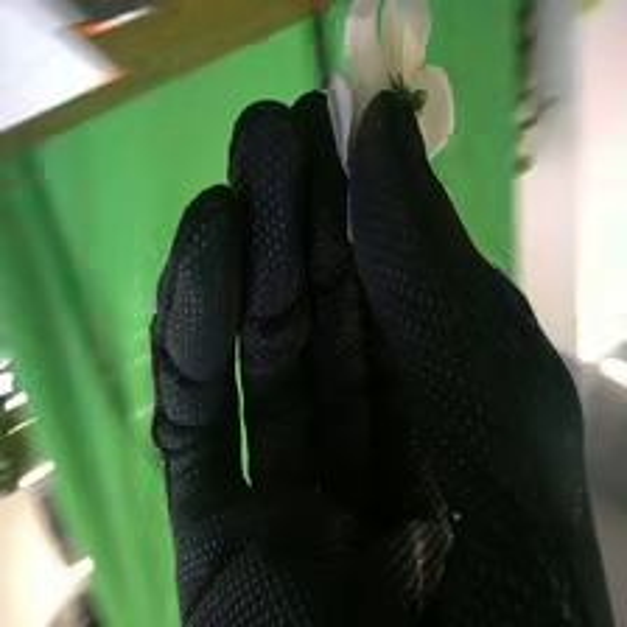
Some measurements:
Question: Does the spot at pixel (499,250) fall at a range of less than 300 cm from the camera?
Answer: Yes.

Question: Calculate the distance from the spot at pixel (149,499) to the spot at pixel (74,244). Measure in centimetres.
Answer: The segment joining the spot at pixel (149,499) and the spot at pixel (74,244) has a length of 60.3 cm.

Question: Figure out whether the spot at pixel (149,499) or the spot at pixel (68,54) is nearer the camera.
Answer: When the spot at pixel (68,54) and the spot at pixel (149,499) are compared by distance to the camera, the closer is the spot at pixel (68,54).

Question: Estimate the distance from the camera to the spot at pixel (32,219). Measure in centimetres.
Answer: From the viewpoint of this photo, the spot at pixel (32,219) is 105.3 cm away.

